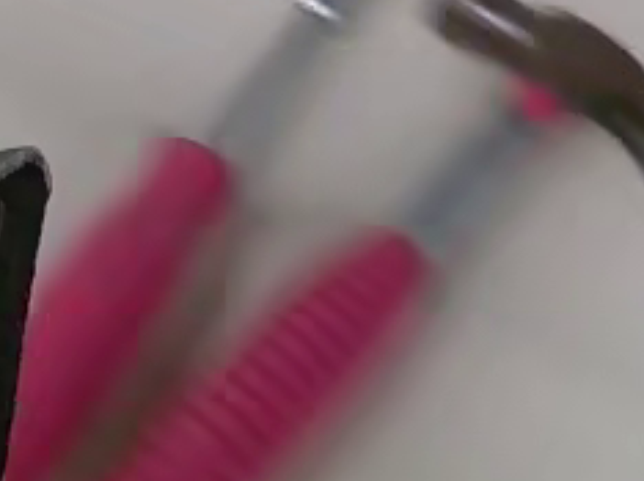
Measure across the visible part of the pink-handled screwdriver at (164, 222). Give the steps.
Physical span ≈ 1.8 cm
Edges: (122, 195), (201, 246)
Apparent span = √((201 - 122)² + (246 - 195)²) = 94 px
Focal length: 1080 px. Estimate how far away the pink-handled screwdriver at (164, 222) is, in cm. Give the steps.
Depth = focal length · physical span / apparent span = 1080 · 1.8 / 94 = 20.7 cm
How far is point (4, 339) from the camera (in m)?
0.089
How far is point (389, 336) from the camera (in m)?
0.198
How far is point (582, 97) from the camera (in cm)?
23.6
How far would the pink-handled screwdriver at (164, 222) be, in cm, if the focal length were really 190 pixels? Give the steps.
Depth = focal length · physical span / apparent span = 190 · 1.8 / 94 = 3.6 cm
